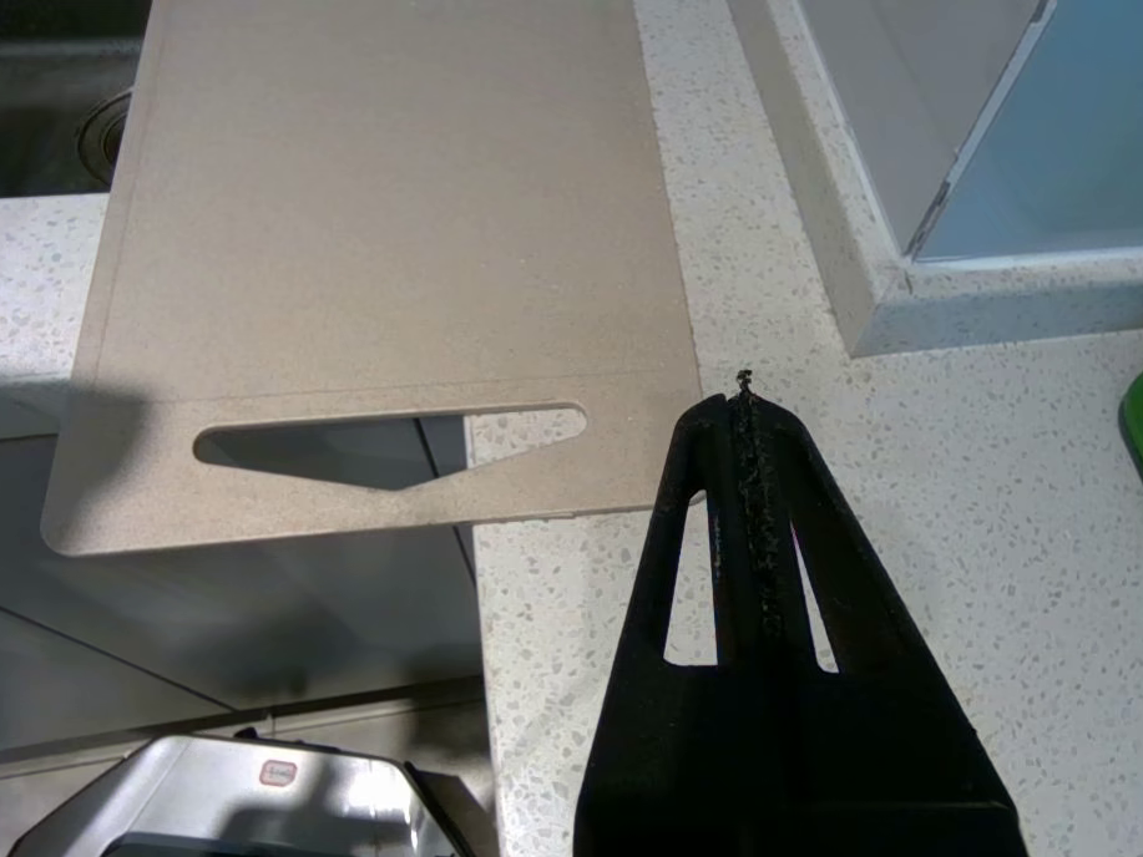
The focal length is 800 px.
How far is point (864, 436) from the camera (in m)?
0.34
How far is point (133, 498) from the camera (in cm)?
30.0
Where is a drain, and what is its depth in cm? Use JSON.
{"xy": [101, 128], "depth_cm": 63.8}
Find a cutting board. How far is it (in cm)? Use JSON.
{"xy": [389, 244], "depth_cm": 36.1}
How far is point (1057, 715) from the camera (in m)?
0.30
